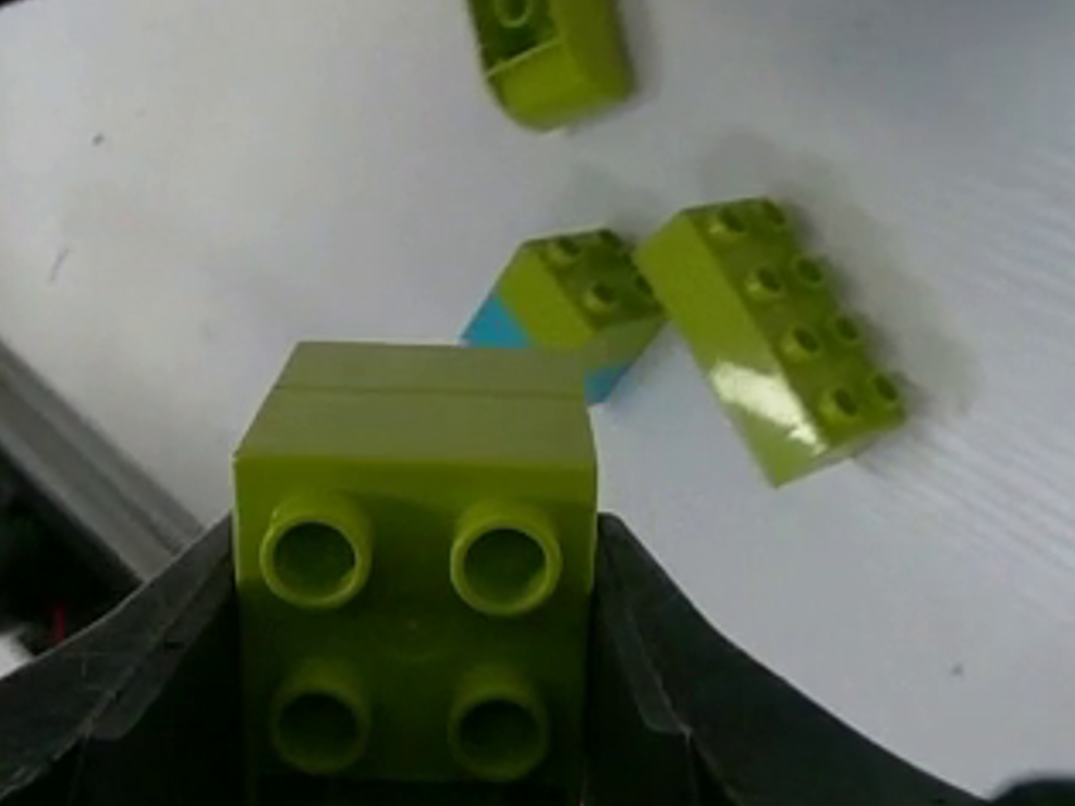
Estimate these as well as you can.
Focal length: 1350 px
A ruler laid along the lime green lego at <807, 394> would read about 6.4 centimeters.
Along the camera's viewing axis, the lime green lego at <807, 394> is 28.8 centimeters out.
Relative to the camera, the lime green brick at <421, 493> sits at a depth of 11.4 centimeters.
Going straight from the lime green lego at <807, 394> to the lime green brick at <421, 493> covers 19.0 centimeters.
